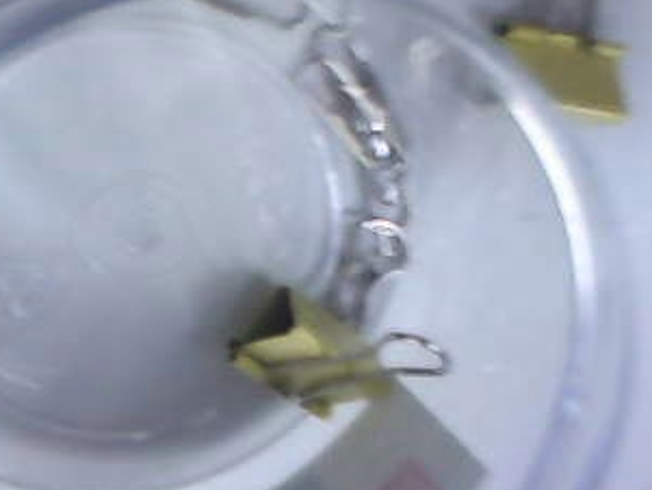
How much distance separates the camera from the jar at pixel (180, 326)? The jar at pixel (180, 326) sits about 17.5 cm away.
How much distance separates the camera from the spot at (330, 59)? The spot at (330, 59) sits about 16.9 cm away.
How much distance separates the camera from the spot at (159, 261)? The spot at (159, 261) sits about 17.0 cm away.
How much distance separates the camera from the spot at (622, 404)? The spot at (622, 404) sits about 21.7 cm away.
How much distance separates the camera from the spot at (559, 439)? The spot at (559, 439) sits about 21.4 cm away.
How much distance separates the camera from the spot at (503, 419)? The spot at (503, 419) sits about 20.8 cm away.
